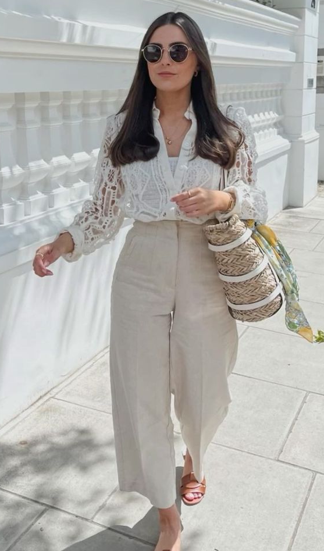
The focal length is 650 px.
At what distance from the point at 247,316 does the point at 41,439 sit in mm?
1378

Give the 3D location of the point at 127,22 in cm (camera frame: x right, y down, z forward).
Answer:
(-21, -153, 385)

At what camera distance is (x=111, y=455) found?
3.03 m

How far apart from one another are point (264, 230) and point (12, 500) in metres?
1.53

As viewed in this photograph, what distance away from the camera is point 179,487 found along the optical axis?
283 cm

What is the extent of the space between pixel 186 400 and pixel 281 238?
443cm

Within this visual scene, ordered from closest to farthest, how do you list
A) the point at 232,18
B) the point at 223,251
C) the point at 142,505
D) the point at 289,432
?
the point at 223,251 → the point at 142,505 → the point at 289,432 → the point at 232,18

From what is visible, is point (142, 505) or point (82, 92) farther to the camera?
point (82, 92)

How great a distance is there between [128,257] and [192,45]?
0.75 metres

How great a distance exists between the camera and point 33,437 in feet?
10.4

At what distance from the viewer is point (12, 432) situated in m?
3.19

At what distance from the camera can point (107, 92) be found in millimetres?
3803

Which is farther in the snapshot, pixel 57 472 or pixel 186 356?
pixel 57 472

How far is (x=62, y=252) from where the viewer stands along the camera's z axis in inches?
90.2

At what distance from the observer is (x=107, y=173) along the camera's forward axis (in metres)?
2.31

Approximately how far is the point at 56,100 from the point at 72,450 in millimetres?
1755

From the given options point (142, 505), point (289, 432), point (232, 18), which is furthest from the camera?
point (232, 18)

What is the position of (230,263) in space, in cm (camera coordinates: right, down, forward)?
(23, -4, 218)

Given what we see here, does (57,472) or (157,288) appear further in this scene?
(57,472)

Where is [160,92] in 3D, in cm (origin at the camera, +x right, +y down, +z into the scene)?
(-1, -64, 223)

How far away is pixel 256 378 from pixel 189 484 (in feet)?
3.78

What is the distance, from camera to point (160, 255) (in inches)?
87.3

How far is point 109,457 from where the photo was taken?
3.02 metres
